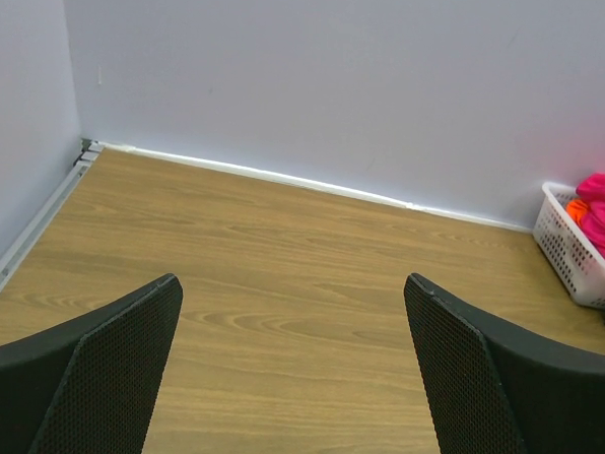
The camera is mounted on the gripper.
Comparing how far the spot at 496,371 and the spot at 454,391 are from the camera, the farther is the spot at 454,391.
The spot at 532,423 lies at a distance from the spot at 39,127 of about 66.7cm.
The spot at 264,392 appears at a camera distance of 41.8cm.
In camera coordinates, the spot at 338,126 has a depth of 69.2cm.
A straight line from the spot at 264,392 to the spot at 496,371 would be 37.9cm long.
The distance between the lens and the spot at 532,423 is 6.5cm.
The straight-line distance between the spot at 169,414 and the spot at 338,126 is 51.0cm.
In this image, the depth of the spot at 39,127 is roughly 56.2cm.
